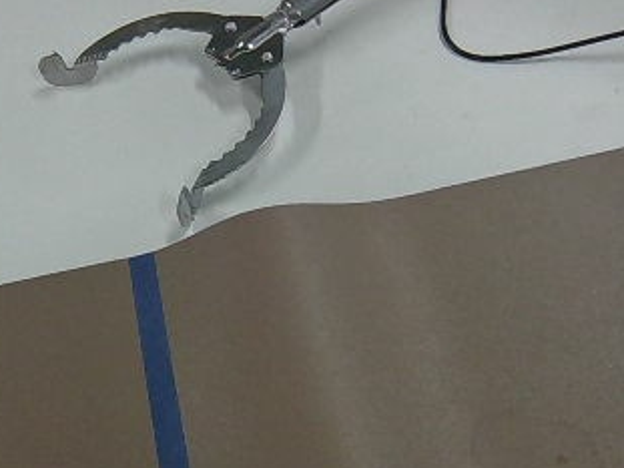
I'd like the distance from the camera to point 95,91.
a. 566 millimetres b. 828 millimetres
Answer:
a. 566 millimetres
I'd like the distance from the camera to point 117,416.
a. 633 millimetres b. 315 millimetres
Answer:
b. 315 millimetres
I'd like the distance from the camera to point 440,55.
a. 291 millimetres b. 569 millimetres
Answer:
b. 569 millimetres
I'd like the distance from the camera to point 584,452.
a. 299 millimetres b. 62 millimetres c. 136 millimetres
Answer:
a. 299 millimetres
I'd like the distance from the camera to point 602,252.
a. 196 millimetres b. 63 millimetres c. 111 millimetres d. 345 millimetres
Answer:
d. 345 millimetres
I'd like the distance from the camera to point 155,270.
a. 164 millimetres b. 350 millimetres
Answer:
b. 350 millimetres
